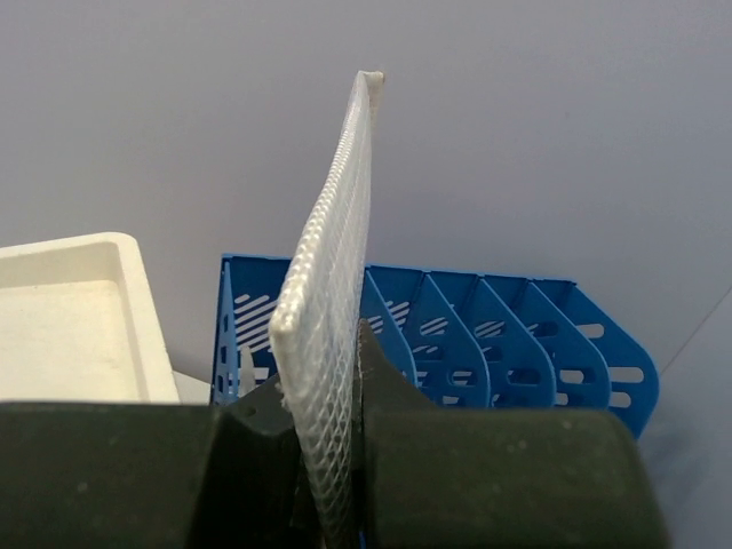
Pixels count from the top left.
estimated depth of the surface at (459,240) = 44.8 cm.
additional distance the surface at (222,176) beyond the surface at (463,333) = 16.6 cm.
straight-line distance the surface at (459,240) to the surface at (286,217) = 18.4 cm.
direct distance the surface at (645,363)–the surface at (630,351) = 1.5 cm.
the surface at (630,351) z distance from camera = 35.8 cm.
less depth (the surface at (110,395) vs the surface at (645,363)) = The surface at (110,395).
spatial distance the surface at (110,395) to the surface at (222,176) = 27.6 cm.
